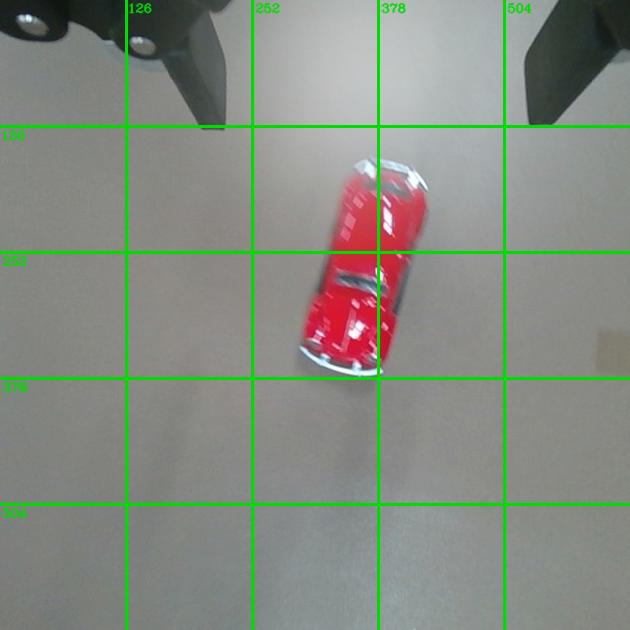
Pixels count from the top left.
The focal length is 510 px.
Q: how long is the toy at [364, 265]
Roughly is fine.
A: roughly 5 inches
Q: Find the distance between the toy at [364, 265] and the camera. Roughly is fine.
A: roughly 10 inches
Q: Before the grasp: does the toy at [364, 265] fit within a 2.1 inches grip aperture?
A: yes
